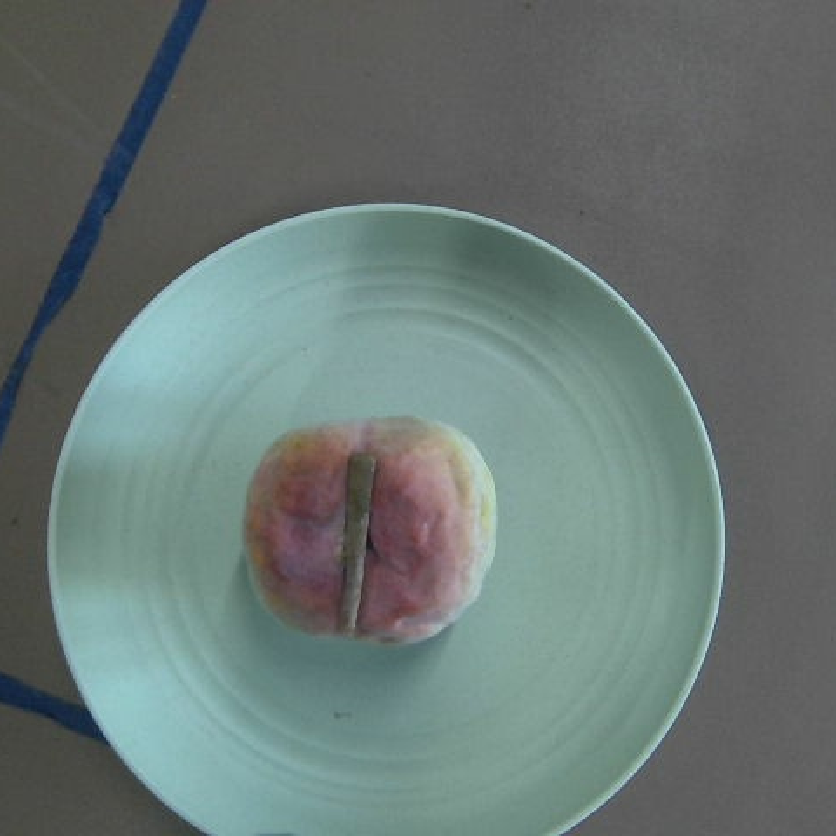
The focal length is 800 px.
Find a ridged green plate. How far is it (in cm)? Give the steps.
Position in the image: (497, 727)
Edge pixels: (49, 520), (720, 520)
Size in pixels = 720 - 49 = 671 px
Physical size ~ 22.8 cm
Distance = focal length * physical size / size in pixels = 800 * 22.8 / 671 = 27.2 cm
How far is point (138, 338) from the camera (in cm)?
27.8
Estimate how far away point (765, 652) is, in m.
0.296
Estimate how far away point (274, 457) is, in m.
0.239
